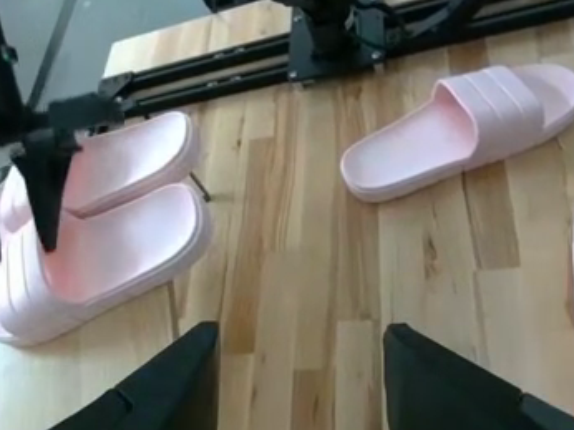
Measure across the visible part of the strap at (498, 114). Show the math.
Actual size ≈ 9.5 cm
Endpoints: (467, 73), (523, 147)
Apparent size = sqrt((523 - 467)^2 + (147 - 73)^2) = 93 px
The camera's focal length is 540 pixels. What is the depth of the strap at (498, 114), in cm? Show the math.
Depth = focal length * actual size / apparent size = 540 * 9.5 / 93 = 55.2 cm
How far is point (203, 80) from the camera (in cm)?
78.1
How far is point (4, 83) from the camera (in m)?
0.334
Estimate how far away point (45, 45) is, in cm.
282.4
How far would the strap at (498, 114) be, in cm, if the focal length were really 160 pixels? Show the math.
Depth = focal length * actual size / apparent size = 160 * 9.5 / 93 = 16.3 cm
